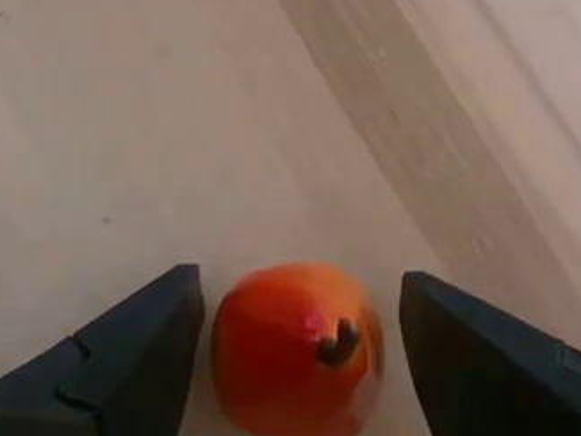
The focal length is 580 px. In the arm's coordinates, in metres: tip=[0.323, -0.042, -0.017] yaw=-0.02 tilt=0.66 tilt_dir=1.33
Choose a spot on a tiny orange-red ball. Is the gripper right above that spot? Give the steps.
Tiny orange-red ball: pixel (294, 349)
Spot straight below the gripper: (310, 290)
Gap right in the image ≈ -0.008 m
Gap up in the image ≈ -0.011 m
Image right, in the arm's axes = (cos(yaw), sin(yaw)) = (cos(-0.02), sin(-0.02)) = (1.000, -0.020)
Image up, in the arm's axes = (-sin(yaw), cos(yaw)) = (0.020, 1.000)
Move = gap right × image right + gap up × image up = -0.008 × (1.000, -0.020) + (-0.011) × (0.020, 1.000) = (-0.008, -0.011) m
Goal = tip + move = (0.323, -0.042) + (-0.008, -0.011) = (0.315, -0.053) m
Distance to move = √((-0.008)² + (-0.011)²) = 0.014 m
Lined up (within 0.02 m)? 0.014 < 0.02, so yes
